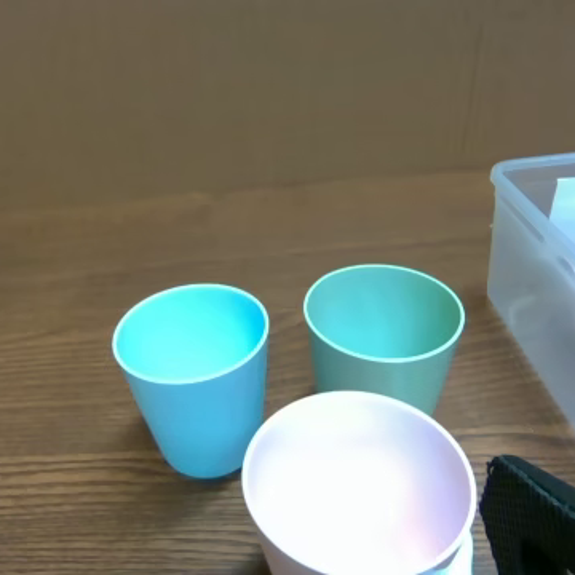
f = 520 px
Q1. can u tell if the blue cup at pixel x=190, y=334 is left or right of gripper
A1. left

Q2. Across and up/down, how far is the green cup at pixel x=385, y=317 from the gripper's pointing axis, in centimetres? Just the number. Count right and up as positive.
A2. [8.6, -7.1]

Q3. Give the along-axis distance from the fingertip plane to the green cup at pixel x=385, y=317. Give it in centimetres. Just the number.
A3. 18.7

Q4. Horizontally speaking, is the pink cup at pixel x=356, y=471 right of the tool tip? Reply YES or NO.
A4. YES

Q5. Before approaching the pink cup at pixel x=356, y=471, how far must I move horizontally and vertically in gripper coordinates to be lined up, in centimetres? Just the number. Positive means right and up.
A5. [5.3, -9.4]

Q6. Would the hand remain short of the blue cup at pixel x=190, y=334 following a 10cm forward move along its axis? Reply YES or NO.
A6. YES

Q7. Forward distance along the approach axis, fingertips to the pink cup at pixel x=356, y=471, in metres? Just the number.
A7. 0.092

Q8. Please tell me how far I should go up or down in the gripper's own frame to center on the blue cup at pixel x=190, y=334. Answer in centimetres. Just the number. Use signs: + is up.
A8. -7.8

